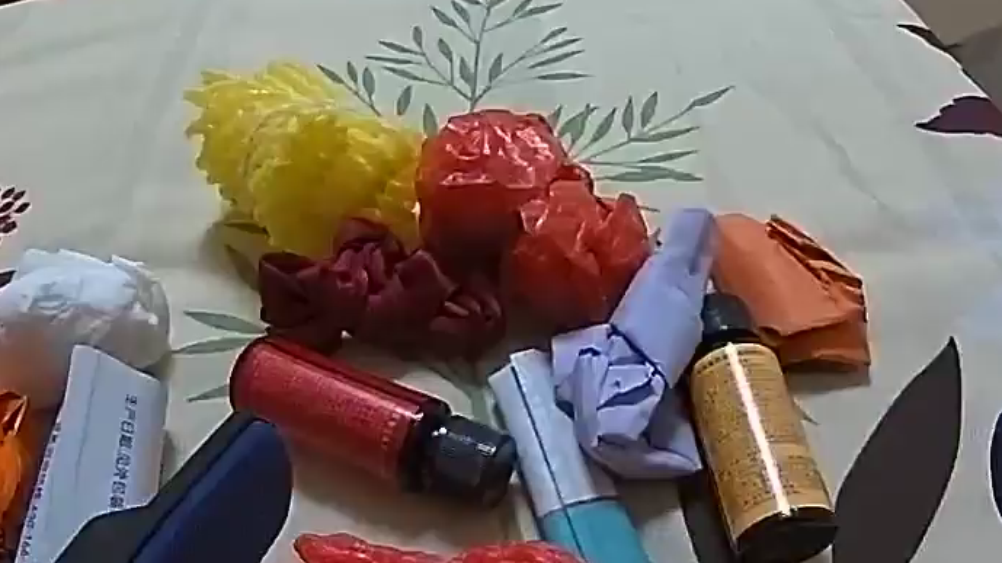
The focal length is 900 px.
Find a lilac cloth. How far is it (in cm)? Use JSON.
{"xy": [612, 374], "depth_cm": 20.1}
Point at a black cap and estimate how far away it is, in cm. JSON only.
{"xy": [467, 460], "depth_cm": 18.9}
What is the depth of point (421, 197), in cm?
23.8
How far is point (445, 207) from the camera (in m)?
0.23
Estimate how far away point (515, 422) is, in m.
0.21
